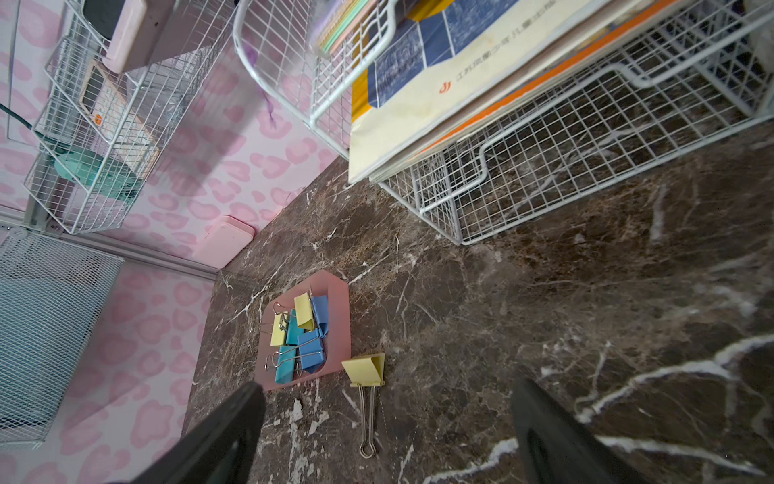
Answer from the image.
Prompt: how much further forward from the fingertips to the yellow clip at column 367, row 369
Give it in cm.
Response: roughly 15.6 cm

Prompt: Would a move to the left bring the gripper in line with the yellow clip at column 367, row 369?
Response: yes

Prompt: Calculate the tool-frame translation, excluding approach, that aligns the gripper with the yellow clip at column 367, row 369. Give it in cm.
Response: left by 2.1 cm, down by 17.4 cm

